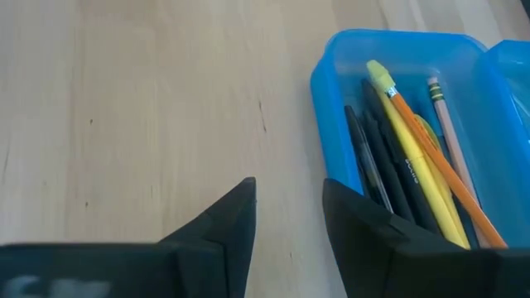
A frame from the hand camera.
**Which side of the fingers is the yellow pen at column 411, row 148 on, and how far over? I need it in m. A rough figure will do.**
right by 0.09 meters

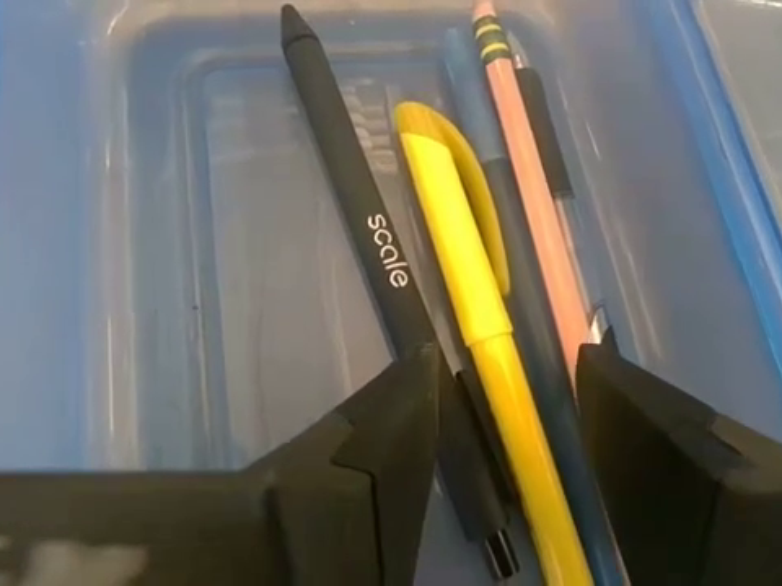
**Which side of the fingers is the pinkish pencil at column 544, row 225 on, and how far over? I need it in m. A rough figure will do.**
right by 0.01 meters

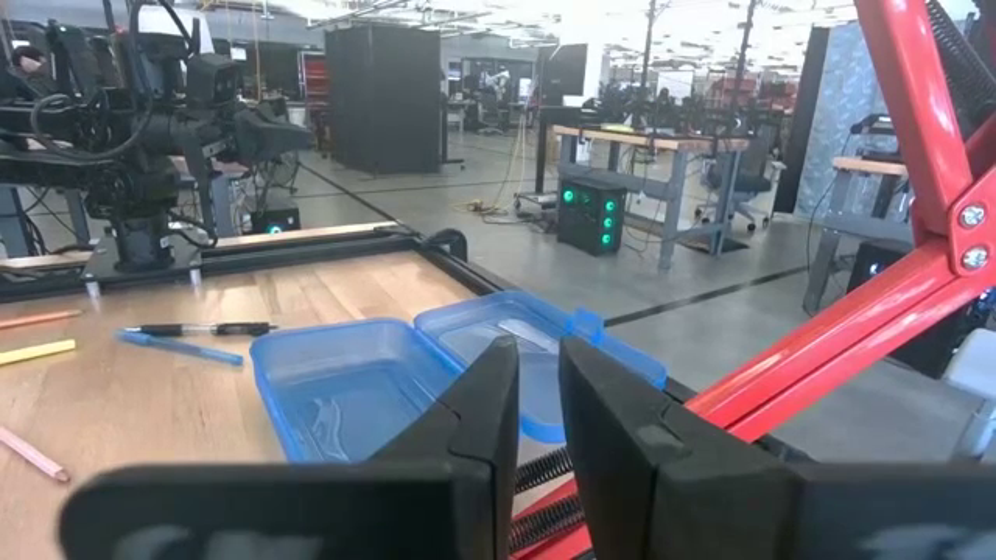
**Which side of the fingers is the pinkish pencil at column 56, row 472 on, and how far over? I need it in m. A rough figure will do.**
left by 0.30 meters

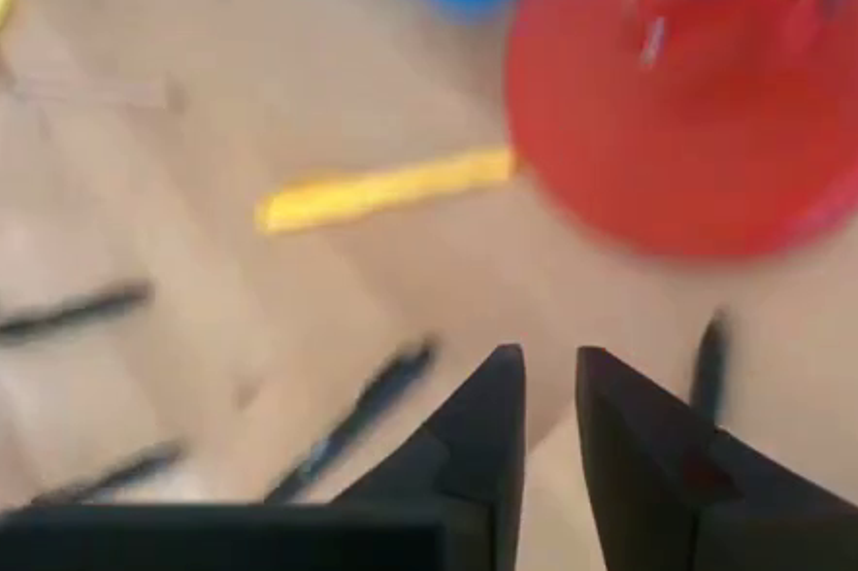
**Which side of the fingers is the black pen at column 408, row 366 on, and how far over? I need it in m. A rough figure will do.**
left by 0.05 meters

